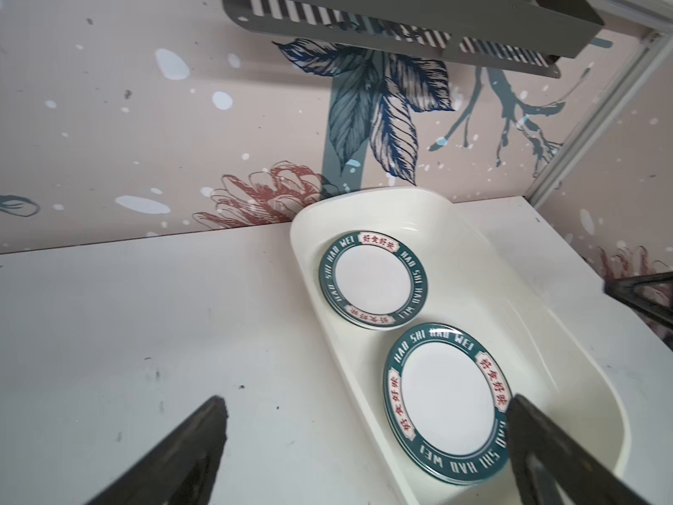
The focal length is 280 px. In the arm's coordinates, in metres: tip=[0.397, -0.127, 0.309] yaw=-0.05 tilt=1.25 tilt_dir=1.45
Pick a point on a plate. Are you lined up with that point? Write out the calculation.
Plate: at (446, 388)
Where the gripper would land if lowered straight down: (300, 503)
Offset right in the picture ≈ 0.184 m
Offset up in the picture ≈ 0.117 m
Picture right, in the arm's axes = (cos(yaw), sin(yaw)) = (cos(-0.05), sin(-0.05)) = (0.999, -0.050)
Picture up, in the arm's axes = (-sin(yaw), cos(yaw)) = (0.050, 0.999)
Move = offset right × picture right + offset up × picture up = 0.184 × (0.999, -0.050) + 0.117 × (0.050, 0.999) = (0.190, 0.108) m
New position = tip + move = (0.397, -0.127) + (0.190, 0.108) = (0.587, -0.019) m
Distance to move = √(0.190² + 0.108²) = 0.219 m
Lined up (within 0.02 m)? 0.219 ≥ 0.02, so no
